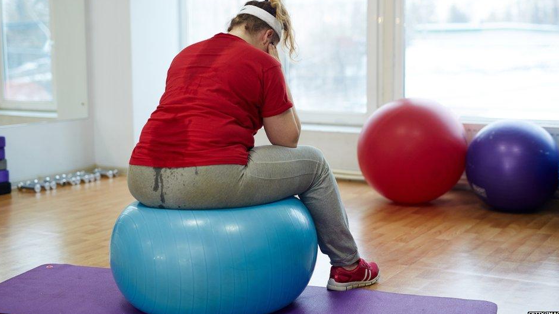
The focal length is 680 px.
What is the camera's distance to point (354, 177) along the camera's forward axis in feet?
15.6

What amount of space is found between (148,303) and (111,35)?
3412mm

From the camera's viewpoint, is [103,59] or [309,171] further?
[103,59]

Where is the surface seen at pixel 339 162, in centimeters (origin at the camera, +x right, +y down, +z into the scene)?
(43, 4, 486)

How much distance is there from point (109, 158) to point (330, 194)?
10.9ft

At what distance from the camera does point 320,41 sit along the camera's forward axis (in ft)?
16.6

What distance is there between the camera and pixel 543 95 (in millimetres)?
4235

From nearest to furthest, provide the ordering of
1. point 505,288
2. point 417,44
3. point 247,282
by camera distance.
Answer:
point 247,282 < point 505,288 < point 417,44

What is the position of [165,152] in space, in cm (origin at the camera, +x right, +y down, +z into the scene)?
(-36, -1, 214)

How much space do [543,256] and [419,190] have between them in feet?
3.27

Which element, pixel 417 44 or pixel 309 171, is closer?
pixel 309 171

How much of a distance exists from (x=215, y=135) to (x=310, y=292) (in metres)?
0.73

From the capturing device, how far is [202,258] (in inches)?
79.5

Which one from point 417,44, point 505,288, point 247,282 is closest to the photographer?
point 247,282

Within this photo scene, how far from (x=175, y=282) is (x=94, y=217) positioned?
75.1 inches

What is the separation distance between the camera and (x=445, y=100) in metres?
4.60

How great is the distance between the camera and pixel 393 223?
356cm

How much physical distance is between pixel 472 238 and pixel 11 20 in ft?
11.2

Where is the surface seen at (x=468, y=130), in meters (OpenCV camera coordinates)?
(1.20, -0.17, 4.27)

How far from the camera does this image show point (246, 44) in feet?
7.25

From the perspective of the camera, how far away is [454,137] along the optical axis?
150 inches

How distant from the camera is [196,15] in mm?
5611
